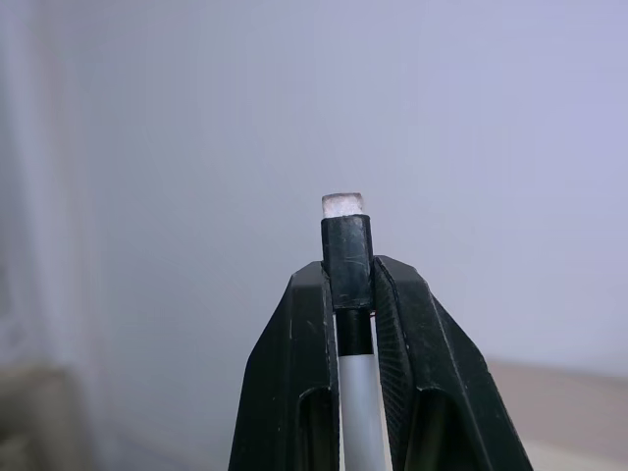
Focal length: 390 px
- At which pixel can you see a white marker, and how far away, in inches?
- (359, 393), 4 in
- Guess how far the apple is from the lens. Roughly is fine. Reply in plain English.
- The camera can't see the apple from here.
